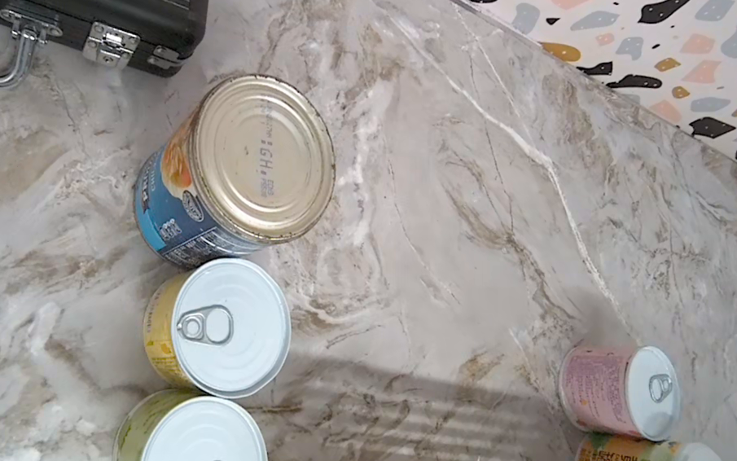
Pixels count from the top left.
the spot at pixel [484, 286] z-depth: 525 mm
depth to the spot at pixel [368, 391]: 428 mm
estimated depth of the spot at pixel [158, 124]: 356 mm
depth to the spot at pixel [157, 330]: 302 mm
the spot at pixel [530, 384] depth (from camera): 541 mm
